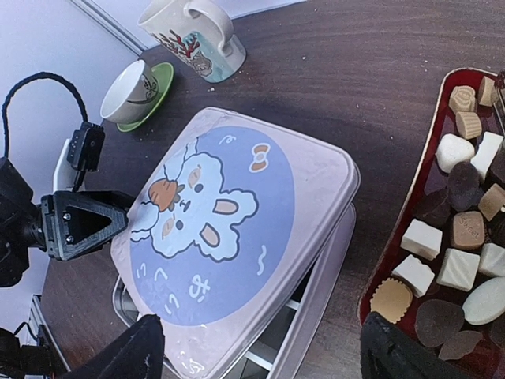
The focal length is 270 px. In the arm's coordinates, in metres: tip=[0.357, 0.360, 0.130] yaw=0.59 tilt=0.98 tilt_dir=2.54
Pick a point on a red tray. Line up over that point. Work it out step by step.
Red tray: pixel (460, 76)
Where the gripper would land: (336, 317)
Gap right in the picture ≈ 0.153 m
Gap up in the picture ≈ 0.169 m
Picture right, in the arm's axes = (cos(yaw), sin(yaw)) = (cos(0.59), sin(0.59)) = (0.831, 0.556)
Picture up, in the arm's axes = (-sin(yaw), cos(yaw)) = (-0.556, 0.831)
Move = gap right × picture right + gap up × picture up = 0.153 × (0.831, 0.556) + 0.169 × (-0.556, 0.831) = (0.033, 0.226) m
New position = tip + move = (0.357, 0.360) + (0.033, 0.226) = (0.390, 0.586) m
Distance to move = √(0.033² + 0.226²) = 0.228 m
Lined up to begin with (within 0.02 m)? 0.228 ≥ 0.02, so no
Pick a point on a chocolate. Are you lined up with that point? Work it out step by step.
Chocolate: pixel (463, 183)
Where the gripper would land: (336, 317)
Gap right in the picture ≈ 0.113 m
Gap up in the picture ≈ 0.075 m
Picture right, in the arm's axes = (cos(yaw), sin(yaw)) = (cos(0.59), sin(0.59)) = (0.831, 0.556)
Picture up, in the arm's axes = (-sin(yaw), cos(yaw)) = (-0.556, 0.831)
Move = gap right × picture right + gap up × picture up = 0.113 × (0.831, 0.556) + 0.075 × (-0.556, 0.831) = (0.052, 0.125) m
New position = tip + move = (0.357, 0.360) + (0.052, 0.125) = (0.409, 0.485) m
Distance to move = √(0.052² + 0.125²) = 0.135 m
Lined up (within 0.02 m)? 0.135 ≥ 0.02, so no
